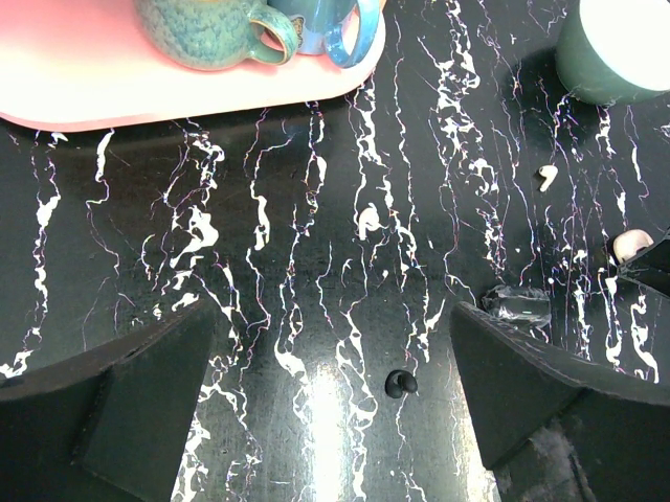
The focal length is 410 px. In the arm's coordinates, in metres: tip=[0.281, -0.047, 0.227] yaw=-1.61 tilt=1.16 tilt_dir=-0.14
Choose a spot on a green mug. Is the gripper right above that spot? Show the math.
Green mug: pixel (201, 33)
Spot straight below the gripper: (274, 344)
Error right in the picture ≈ -0.077 m
Error up in the picture ≈ 0.227 m
Picture right, in the arm's axes = (cos(yaw), sin(yaw)) = (cos(-1.61), sin(-1.61)) = (-0.039, -0.999)
Picture up, in the arm's axes = (-sin(yaw), cos(yaw)) = (0.999, -0.039)
Move = error right * picture right + error up * picture up = -0.077 * (-0.039, -0.999) + 0.227 * (0.999, -0.039) = (0.230, 0.068) m
Target = tip + move = (0.281, -0.047) + (0.230, 0.068) = (0.511, 0.021) m
Distance to move = sqrt(0.230^2 + 0.068^2) = 0.240 m
Lined up (within 0.02 m)? 0.240 >= 0.02, so no
